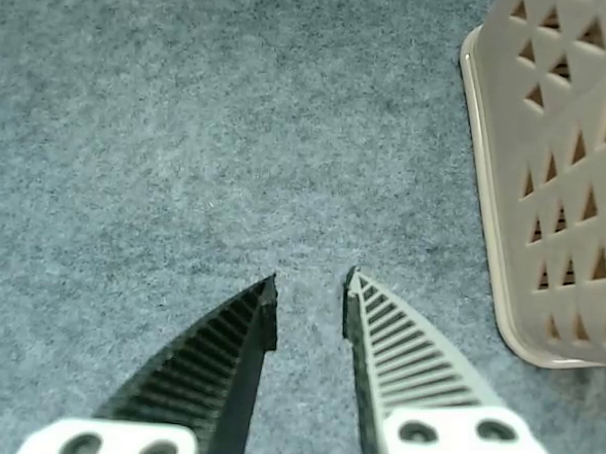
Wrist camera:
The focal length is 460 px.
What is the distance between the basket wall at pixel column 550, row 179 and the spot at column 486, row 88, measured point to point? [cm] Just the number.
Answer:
5.9
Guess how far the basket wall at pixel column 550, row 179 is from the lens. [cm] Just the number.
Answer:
13.8
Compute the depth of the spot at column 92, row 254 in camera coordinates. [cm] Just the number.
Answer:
18.7
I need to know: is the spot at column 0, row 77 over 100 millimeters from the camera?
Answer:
Yes.
